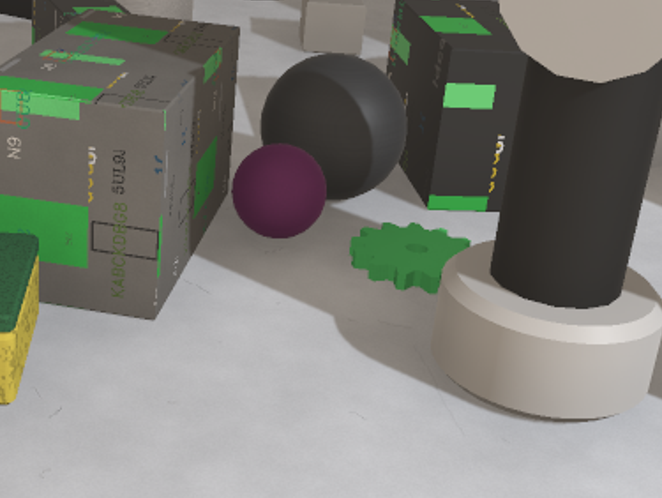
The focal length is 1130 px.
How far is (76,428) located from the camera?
333 millimetres

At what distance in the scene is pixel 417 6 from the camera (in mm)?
568

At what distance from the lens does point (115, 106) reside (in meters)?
0.37

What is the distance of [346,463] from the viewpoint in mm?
333

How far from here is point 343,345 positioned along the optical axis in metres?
0.40

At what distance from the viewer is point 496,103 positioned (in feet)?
1.66

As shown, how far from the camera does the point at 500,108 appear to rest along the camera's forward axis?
1.666ft

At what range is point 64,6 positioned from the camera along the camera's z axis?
64.1cm
